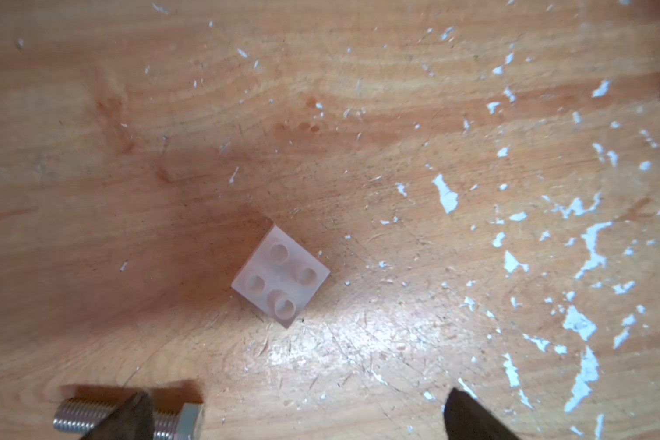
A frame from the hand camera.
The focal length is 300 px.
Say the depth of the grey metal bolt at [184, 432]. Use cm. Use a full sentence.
The grey metal bolt at [184, 432] has a depth from the camera of 13.3 cm.
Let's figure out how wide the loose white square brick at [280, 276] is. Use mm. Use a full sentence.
The real width of the loose white square brick at [280, 276] is roughly 32 mm.
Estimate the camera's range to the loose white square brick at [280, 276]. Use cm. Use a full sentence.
The loose white square brick at [280, 276] is at a depth of 13.0 cm.
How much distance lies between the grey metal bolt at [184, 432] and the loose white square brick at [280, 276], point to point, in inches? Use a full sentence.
Measured in 3D, the distance from the grey metal bolt at [184, 432] to the loose white square brick at [280, 276] is 3.1 in.
